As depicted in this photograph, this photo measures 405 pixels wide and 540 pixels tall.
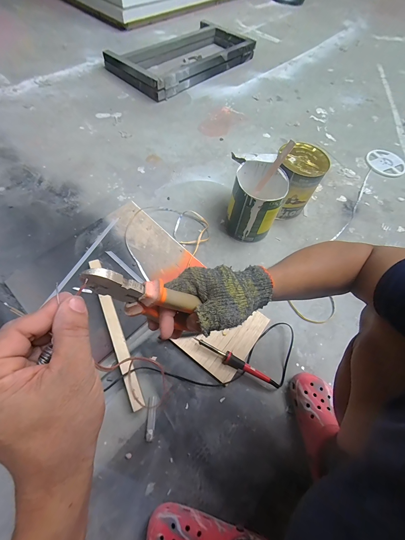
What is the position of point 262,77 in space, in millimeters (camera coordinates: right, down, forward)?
(377, -1197, 1490)

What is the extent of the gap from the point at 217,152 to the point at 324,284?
3.019ft

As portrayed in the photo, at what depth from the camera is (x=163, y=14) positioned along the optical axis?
1810 millimetres

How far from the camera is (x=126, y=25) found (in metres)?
1.61

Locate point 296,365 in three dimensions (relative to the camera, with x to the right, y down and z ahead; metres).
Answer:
(0.255, 0.258, 0.647)

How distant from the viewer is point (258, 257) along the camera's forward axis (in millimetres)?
811

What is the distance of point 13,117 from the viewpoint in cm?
109.3

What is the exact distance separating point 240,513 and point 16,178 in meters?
1.24

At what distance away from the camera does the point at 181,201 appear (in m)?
0.91

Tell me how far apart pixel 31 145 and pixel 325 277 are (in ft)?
4.16

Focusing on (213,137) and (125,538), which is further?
(213,137)

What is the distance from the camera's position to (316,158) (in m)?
0.79

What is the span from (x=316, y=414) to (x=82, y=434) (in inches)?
22.09

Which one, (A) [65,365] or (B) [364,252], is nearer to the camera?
(A) [65,365]

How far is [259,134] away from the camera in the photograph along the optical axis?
117.3 centimetres

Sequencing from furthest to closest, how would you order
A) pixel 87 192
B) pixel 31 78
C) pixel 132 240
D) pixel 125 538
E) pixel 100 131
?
pixel 31 78
pixel 100 131
pixel 87 192
pixel 132 240
pixel 125 538

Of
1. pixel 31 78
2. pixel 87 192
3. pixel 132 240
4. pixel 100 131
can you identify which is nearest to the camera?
pixel 132 240

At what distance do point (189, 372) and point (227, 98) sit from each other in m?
1.40

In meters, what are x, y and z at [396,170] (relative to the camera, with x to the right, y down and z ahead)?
(0.936, -0.481, 1.153)

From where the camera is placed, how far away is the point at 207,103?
125.7 cm

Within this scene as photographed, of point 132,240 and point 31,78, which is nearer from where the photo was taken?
point 132,240

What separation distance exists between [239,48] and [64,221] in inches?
55.55

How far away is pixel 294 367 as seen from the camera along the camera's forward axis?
25.41 inches
